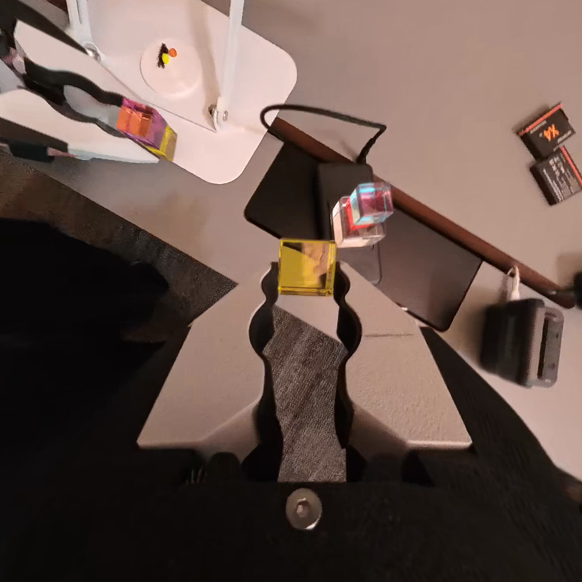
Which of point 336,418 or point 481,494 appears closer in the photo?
point 481,494

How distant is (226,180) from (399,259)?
0.666 ft

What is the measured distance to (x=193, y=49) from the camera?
330 millimetres

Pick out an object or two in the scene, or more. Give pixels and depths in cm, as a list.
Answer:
- pink-and-yellow cube (145,127): 24.6 cm
- yellow cube (306,268): 13.2 cm

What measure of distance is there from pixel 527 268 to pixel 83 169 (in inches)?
19.36

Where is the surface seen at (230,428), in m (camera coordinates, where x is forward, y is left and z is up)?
(0.067, 0.013, -0.030)

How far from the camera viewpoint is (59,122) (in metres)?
0.23

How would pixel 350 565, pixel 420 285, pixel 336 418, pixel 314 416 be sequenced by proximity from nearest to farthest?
pixel 350 565
pixel 336 418
pixel 420 285
pixel 314 416

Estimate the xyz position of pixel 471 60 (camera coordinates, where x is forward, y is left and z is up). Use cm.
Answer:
(35.1, -21.1, 26.7)

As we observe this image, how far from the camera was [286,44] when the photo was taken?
345 mm

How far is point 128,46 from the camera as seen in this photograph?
0.34m

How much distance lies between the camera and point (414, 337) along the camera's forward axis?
8.8 centimetres

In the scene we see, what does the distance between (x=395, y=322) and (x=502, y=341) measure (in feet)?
0.81

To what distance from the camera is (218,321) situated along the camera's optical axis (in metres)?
0.10

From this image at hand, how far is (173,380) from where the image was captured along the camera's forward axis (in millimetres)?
79

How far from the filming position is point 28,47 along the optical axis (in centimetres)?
22.4

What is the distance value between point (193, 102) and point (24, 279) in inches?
9.20

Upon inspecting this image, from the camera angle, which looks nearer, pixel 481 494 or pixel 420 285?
pixel 481 494
